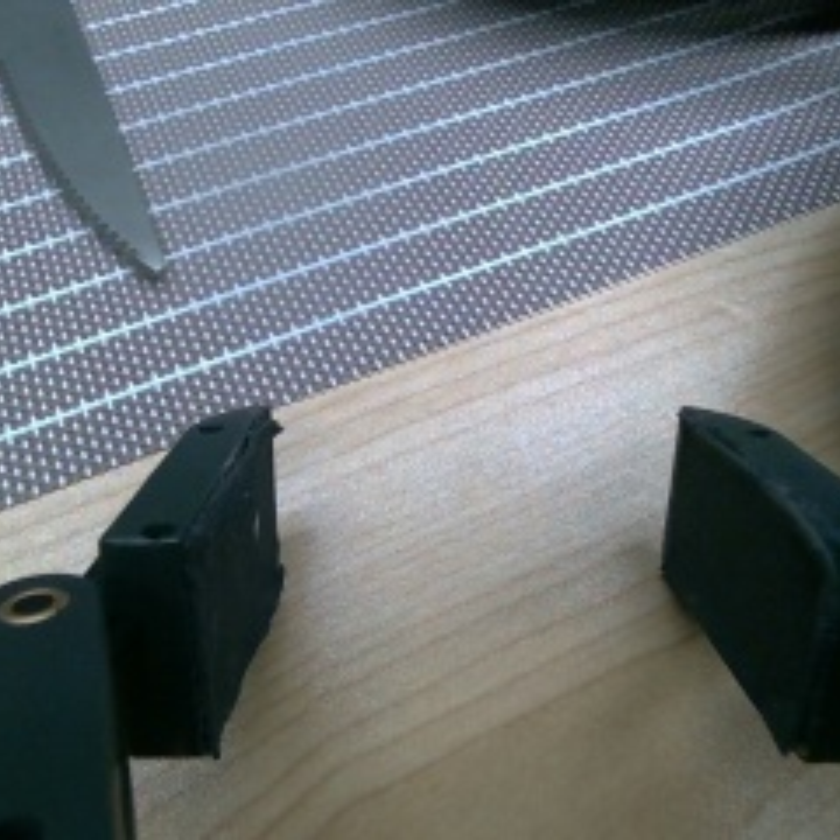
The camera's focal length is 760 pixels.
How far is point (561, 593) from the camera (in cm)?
10.4
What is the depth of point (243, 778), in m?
0.092
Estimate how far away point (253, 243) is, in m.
0.137
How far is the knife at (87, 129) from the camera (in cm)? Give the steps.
Physical span ~ 1.6 cm
Opposite edges: (39, 149), (114, 118)
Span in pixels = sqrt((114 - 39)**2 + (149 - 118)**2) = 81 px
Distance from the camera = focal length * physical span / span in pixels = 760 * 1.6 / 81 = 15.0 cm
